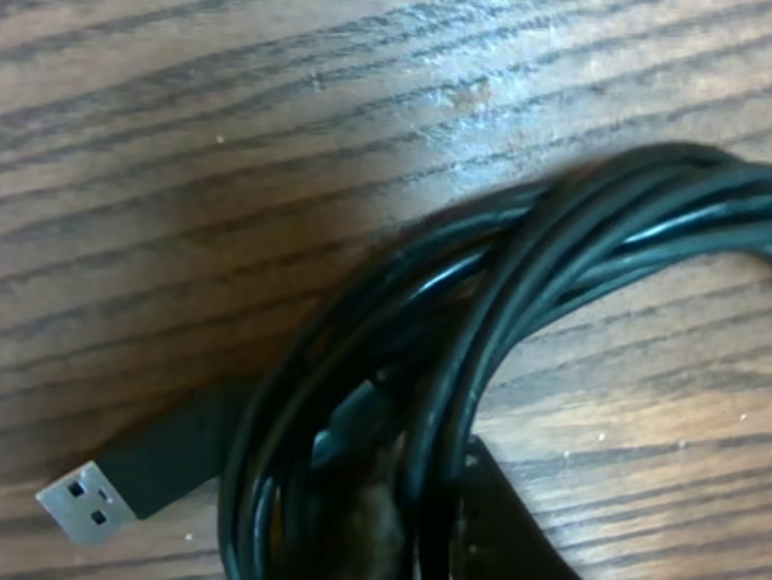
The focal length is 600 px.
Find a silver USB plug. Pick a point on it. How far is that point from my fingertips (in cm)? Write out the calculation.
Where the fingertips would meet: at (425, 461), depth ≈ 9.5 cm
Silver USB plug: at (84, 503), depth ≈ 9.9 cm
Ahead = object depth - fingertip depth = 9.9 - 9.5 = 0.4 cm
Right of the fingertips ≈ -5.7 cm
Down from the fingertips ≈ 0.9 cm
Total distance = √(ahead² + right² + down²) = √(0.4² + (-5.7)² + 0.9²) = 5.8 cm
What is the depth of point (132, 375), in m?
0.102
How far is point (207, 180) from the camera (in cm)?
10.0
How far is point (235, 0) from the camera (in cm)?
9.7
